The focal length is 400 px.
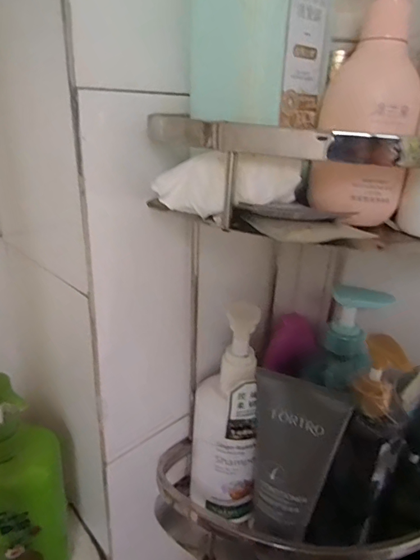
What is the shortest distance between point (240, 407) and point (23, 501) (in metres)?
0.196

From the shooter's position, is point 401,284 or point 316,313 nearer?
point 401,284

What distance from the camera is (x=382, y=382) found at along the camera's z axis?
1.044 ft

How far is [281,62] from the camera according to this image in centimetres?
23.0

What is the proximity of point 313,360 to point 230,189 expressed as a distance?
251 millimetres

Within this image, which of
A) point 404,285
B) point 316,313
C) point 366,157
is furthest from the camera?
point 316,313

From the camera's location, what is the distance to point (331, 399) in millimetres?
305

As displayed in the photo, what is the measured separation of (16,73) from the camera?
0.320m

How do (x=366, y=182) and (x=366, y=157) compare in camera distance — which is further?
(x=366, y=182)

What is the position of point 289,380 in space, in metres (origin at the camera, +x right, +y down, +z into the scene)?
(0.062, 0.078, 0.313)

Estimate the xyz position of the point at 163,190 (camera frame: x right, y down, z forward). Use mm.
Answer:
(-30, -59, 266)

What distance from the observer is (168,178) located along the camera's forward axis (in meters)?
0.264

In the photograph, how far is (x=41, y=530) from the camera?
361 mm

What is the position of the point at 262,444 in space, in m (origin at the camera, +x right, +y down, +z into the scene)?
(0.043, 0.135, 0.330)

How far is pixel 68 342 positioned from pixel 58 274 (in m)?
0.086

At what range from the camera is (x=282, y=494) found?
0.329 m

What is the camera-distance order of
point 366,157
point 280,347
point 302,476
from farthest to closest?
point 280,347, point 302,476, point 366,157

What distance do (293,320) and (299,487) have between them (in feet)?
0.560

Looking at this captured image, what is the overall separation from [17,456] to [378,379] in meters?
0.299

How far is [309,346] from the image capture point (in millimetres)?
427

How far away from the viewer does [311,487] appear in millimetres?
323

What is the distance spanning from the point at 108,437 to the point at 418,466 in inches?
11.14
